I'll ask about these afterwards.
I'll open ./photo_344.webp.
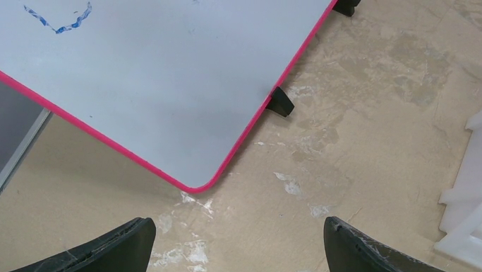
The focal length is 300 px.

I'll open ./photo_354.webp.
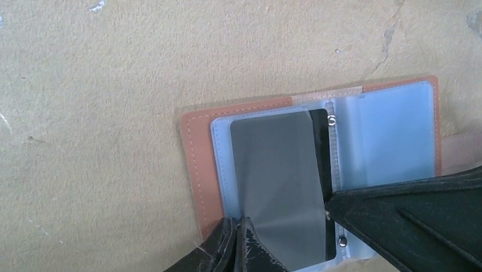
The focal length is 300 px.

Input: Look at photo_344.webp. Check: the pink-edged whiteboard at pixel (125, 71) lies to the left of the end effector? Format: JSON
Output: {"value": true}
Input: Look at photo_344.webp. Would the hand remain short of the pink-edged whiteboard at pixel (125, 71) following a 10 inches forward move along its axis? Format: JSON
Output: {"value": false}
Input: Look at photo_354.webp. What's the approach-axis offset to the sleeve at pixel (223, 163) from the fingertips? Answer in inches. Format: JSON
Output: {"value_in": 0.9}
